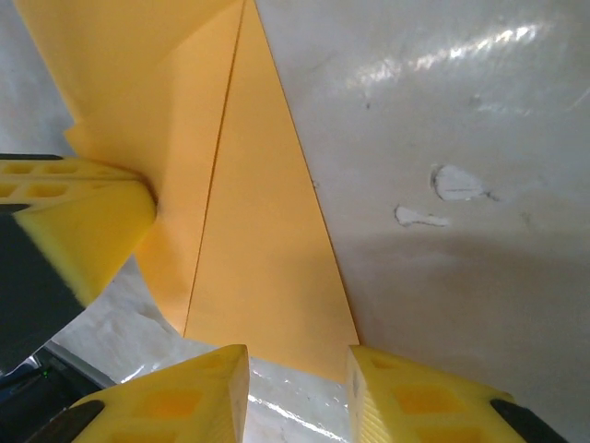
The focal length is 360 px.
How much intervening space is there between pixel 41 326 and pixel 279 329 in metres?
0.07

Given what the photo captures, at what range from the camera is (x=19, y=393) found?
362mm

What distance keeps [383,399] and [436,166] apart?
43 millimetres

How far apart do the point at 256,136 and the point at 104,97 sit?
0.07 metres

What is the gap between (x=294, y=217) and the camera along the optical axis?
0.09 m

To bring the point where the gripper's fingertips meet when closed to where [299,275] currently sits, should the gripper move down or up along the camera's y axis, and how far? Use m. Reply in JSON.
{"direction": "up", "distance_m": 0.022}

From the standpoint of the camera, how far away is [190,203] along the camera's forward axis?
0.382ft

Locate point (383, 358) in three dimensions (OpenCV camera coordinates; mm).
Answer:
(20, 30, 81)

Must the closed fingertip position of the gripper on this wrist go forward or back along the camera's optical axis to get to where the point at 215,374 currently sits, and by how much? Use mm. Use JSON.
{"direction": "back", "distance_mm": 20}

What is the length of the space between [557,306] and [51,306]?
0.413 ft

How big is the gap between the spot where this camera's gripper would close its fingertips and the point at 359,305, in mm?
22

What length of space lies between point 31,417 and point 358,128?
0.45m

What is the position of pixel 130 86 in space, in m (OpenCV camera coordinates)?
(-0.050, -0.043, 0.110)

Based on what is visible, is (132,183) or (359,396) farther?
(132,183)

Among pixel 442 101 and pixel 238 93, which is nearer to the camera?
pixel 442 101

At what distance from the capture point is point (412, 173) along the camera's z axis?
6.8 centimetres

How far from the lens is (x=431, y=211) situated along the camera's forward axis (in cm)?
6.9

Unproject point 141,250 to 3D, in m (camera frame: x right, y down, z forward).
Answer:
(-0.065, 0.011, 0.153)

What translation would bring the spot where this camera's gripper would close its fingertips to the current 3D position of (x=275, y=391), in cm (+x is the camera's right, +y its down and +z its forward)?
(-0.8, 2.7, 4.2)

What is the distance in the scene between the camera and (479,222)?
0.07 m

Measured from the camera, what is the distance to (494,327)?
71 mm

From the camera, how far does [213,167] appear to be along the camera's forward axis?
10.2 centimetres

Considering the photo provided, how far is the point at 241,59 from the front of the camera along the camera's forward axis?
8.1 centimetres

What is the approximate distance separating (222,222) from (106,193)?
0.04 metres

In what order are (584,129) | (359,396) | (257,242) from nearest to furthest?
(584,129)
(359,396)
(257,242)

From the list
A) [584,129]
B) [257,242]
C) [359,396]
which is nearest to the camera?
[584,129]

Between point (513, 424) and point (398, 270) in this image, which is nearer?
point (513, 424)
